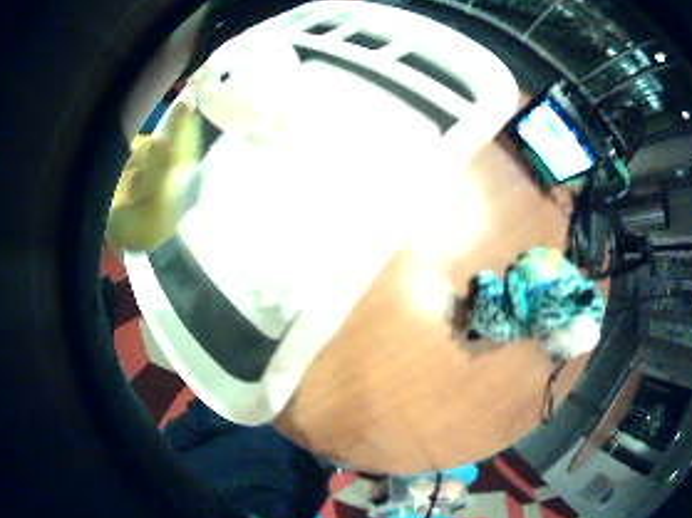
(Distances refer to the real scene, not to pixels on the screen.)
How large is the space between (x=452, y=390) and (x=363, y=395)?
11.5 centimetres

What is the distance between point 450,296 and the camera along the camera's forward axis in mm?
191

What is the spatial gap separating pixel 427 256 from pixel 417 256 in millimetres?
12

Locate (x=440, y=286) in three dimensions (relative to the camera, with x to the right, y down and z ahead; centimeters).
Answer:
(10.5, 3.2, 19.4)

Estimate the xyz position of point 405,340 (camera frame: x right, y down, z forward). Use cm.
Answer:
(6.5, 9.5, 19.7)

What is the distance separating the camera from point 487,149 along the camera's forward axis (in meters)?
0.188

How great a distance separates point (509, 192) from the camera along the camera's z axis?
181 mm

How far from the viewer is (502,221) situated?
0.181m

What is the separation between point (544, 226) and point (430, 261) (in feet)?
0.637

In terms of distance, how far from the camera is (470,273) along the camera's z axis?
0.185 m

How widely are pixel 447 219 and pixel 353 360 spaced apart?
0.659 feet

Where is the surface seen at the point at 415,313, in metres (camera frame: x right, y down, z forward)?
(0.077, 0.063, 0.198)

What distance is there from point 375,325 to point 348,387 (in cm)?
9.0

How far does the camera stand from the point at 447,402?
182 mm

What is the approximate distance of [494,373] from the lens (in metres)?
0.172

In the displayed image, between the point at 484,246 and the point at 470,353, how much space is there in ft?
0.438

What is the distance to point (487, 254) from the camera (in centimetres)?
18.3

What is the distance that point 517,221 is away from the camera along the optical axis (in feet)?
0.582
